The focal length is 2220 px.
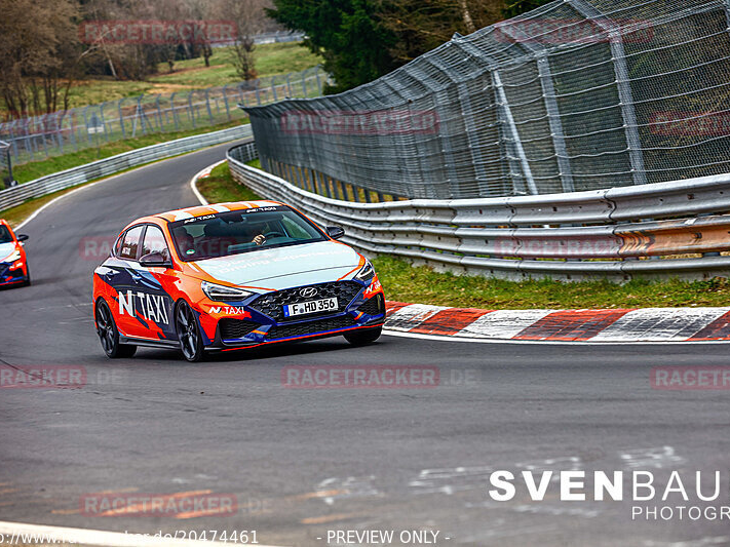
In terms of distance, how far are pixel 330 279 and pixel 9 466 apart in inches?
285

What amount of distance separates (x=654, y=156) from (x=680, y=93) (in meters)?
1.50

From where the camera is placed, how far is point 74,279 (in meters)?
49.1

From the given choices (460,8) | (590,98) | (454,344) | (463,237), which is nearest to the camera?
(454,344)

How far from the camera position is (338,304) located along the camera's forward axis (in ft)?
65.4

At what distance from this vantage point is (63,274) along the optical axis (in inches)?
2045

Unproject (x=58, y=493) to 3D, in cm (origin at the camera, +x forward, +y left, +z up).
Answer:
(1140, 157, -113)

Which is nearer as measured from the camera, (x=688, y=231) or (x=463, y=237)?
(x=688, y=231)

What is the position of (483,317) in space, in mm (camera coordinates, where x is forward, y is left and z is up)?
(21648, -1150, -430)

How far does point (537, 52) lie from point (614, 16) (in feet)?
9.28

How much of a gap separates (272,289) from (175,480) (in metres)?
8.47

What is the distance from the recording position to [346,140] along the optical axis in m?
42.3

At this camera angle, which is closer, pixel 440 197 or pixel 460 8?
pixel 440 197

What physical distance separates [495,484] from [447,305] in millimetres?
15653

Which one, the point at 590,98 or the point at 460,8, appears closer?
the point at 590,98

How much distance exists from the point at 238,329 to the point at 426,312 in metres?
4.46

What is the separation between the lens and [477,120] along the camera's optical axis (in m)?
28.3

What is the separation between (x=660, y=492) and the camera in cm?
912

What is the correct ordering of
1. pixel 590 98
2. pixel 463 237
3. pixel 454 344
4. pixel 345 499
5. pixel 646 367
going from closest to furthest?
1. pixel 345 499
2. pixel 646 367
3. pixel 454 344
4. pixel 590 98
5. pixel 463 237

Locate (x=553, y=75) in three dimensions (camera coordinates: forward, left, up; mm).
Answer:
(24562, -2089, 2191)

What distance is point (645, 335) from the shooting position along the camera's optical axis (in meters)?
17.5

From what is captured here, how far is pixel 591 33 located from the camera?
23.0 meters

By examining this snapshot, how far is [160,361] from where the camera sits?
22392 mm
